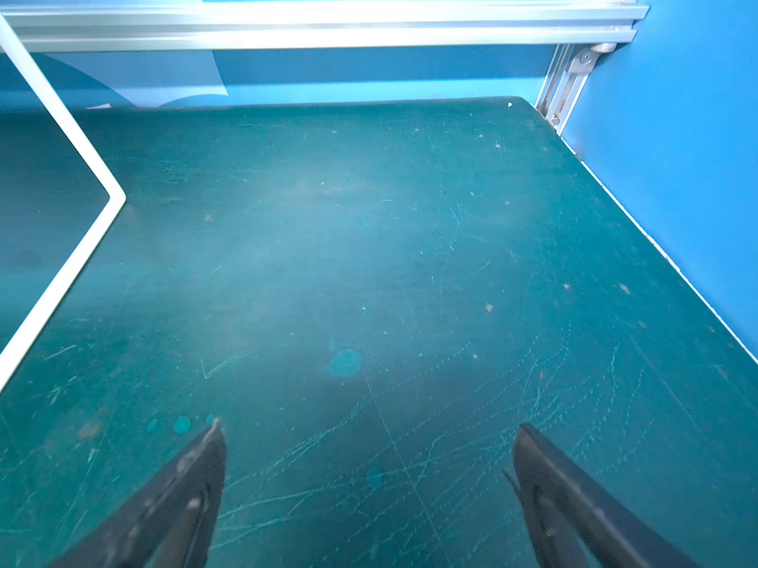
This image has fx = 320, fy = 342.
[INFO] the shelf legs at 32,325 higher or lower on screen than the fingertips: higher
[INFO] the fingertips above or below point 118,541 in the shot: above
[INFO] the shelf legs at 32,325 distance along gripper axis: 10 centimetres
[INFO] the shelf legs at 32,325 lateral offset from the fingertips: left: 20 centimetres
